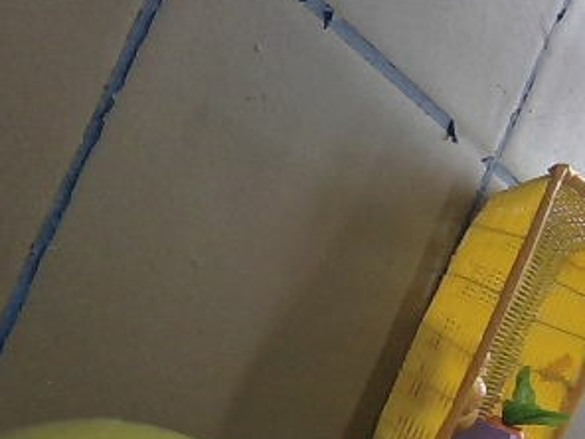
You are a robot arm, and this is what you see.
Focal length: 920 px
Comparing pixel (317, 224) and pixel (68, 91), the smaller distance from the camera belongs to pixel (68, 91).
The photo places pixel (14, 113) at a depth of 41 centimetres.
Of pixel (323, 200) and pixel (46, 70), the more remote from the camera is pixel (323, 200).
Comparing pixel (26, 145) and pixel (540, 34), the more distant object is pixel (540, 34).
